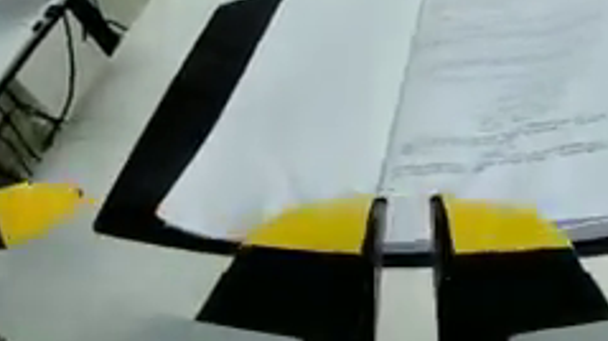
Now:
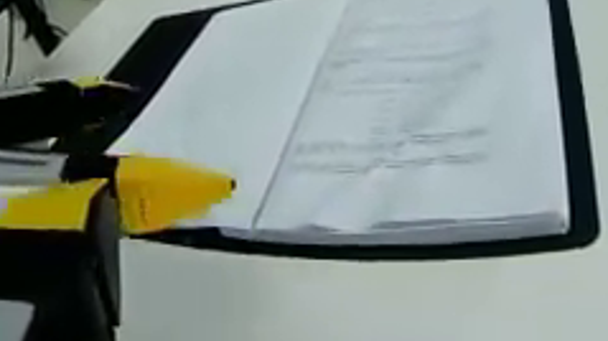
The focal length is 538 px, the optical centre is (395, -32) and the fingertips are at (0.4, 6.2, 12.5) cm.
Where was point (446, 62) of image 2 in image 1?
[549, 37]
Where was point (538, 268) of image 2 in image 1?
out of view
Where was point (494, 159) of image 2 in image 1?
out of view
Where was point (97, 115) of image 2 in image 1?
[174, 120]
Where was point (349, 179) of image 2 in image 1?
[463, 179]
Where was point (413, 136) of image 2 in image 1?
[526, 125]
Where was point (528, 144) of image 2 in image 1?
out of view
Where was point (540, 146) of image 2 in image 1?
out of view
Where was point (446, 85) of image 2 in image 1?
[553, 63]
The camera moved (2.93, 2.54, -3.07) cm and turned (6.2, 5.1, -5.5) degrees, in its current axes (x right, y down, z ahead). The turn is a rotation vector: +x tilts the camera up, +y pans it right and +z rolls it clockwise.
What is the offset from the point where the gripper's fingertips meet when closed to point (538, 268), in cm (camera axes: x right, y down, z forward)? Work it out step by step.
Match in image 1: out of view, so can't triangulate
Estimated depth ~ 23.1 cm
Right of the camera ~ 7.1 cm
Down from the camera ~ 14.9 cm
From the fingertips = (right, down, depth) - fingertips = (7.1, 14.9, 23.1) - (0.4, 6.2, 12.5) = (6.7, 8.7, 10.6) cm
Is that point where the fingertips would close? no
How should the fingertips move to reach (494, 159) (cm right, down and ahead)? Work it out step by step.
Match in image 1: out of view, so can't triangulate
Estimated depth ~ 28.7 cm
Right of the camera ~ 5.6 cm
Down from the camera ~ 10.7 cm
From the fingertips = (right, down, depth) - fingertips = (5.6, 10.7, 28.7) - (0.4, 6.2, 12.5) = (5.2, 4.5, 16.2) cm
Is that point where the fingertips would close? no
